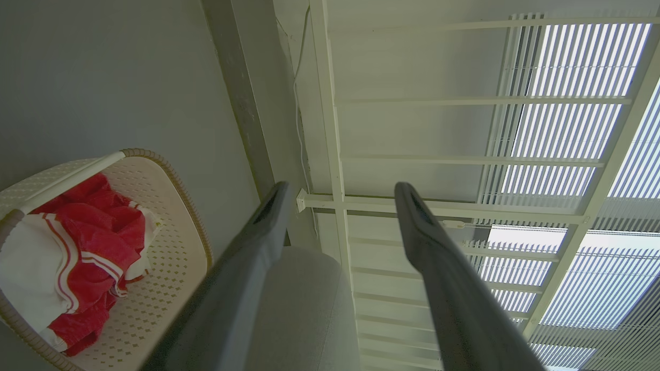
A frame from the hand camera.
Query: Say which is nearer to the lens: the surface at (x=379, y=56) or the surface at (x=48, y=48).
Result: the surface at (x=48, y=48)
Query: Say which is nearer to the lens: the surface at (x=591, y=314) or the surface at (x=77, y=204).
Result: the surface at (x=77, y=204)
Query: Say which is nearer to the lens: the surface at (x=554, y=72) or the surface at (x=579, y=182).
Result: the surface at (x=554, y=72)
Query: What's the depth to the surface at (x=499, y=82)?
Result: about 78 centimetres
Query: What's the spatial distance between the surface at (x=379, y=56) and the surface at (x=591, y=314)?
Result: about 153 centimetres
Query: Quick check: how far is the surface at (x=48, y=48) from the surface at (x=77, y=204)?
Result: about 21 centimetres
Query: I'm wondering how far the surface at (x=554, y=72) is from the surface at (x=579, y=182).
Result: about 39 centimetres
